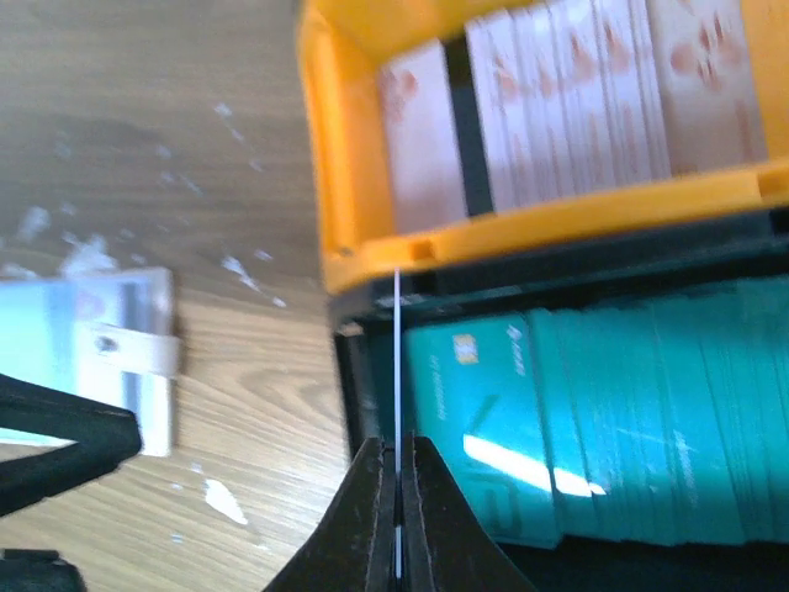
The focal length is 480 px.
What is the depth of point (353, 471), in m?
0.077
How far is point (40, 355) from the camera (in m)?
0.299
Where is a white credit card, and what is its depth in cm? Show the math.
Location: (425, 173)
Endpoints: (387, 142), (456, 132)
Apparent span = sqrt((456 - 387)^2 + (142 - 132)^2) = 70 px
Physical span: about 3.1 cm
Depth = focal length * physical span / apparent span = 480 * 3.1 / 70 = 21.3 cm
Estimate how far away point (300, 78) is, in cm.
24.7
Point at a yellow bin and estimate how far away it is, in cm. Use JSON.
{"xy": [349, 37], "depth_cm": 20.2}
